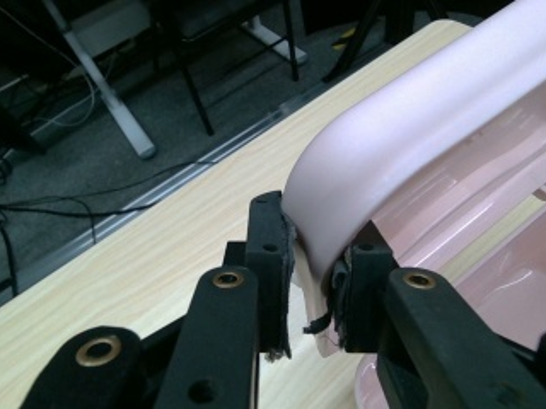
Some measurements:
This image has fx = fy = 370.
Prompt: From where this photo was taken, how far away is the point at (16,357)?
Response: 37 cm

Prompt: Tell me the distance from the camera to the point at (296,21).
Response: 180 cm

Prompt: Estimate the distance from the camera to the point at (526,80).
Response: 8 cm

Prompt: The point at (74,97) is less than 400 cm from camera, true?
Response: Yes

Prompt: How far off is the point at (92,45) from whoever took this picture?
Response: 141 cm

